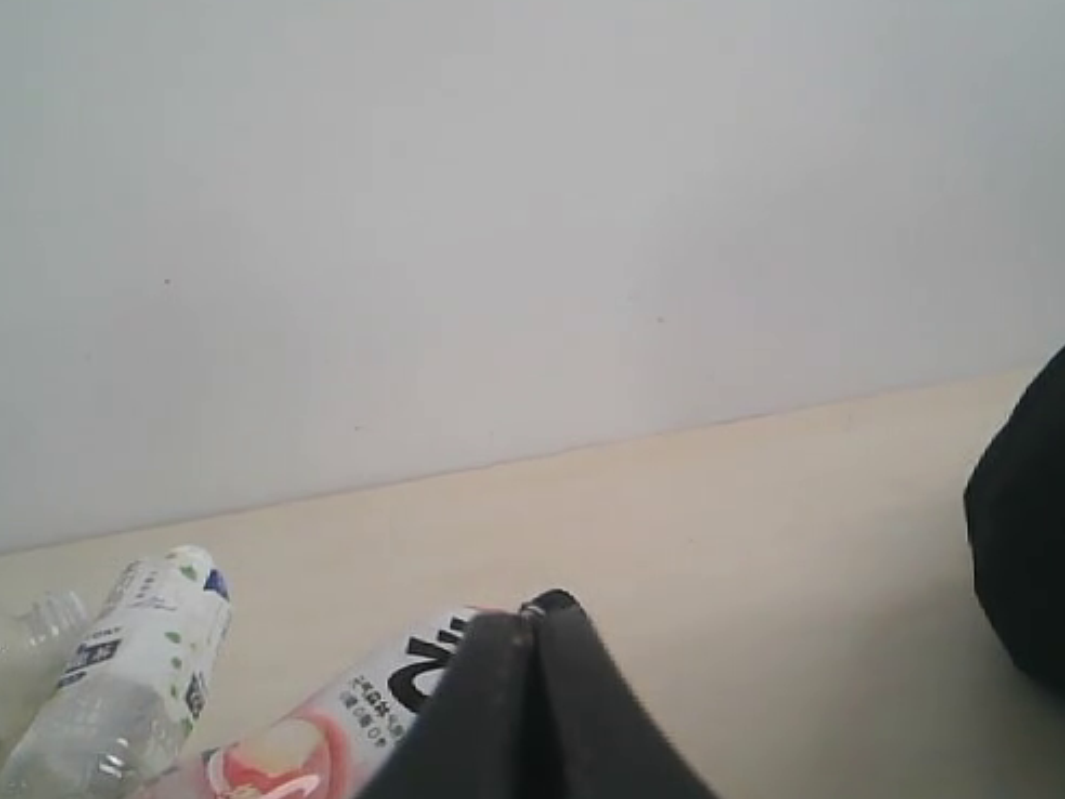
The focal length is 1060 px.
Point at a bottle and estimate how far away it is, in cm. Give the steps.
Pixel: (126, 704)
Edge pixels: (61, 677), (178, 750)
Size in pixels = √((178 − 61)² + (750 − 677)²) = 138 px
Real size ≈ 5.8 cm
Depth = focal length × real size ÷ size in pixels = 1060 × 5.8 ÷ 138 = 44.6 cm
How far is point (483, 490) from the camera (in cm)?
65.7
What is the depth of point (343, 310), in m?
0.64
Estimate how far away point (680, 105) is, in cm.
60.8
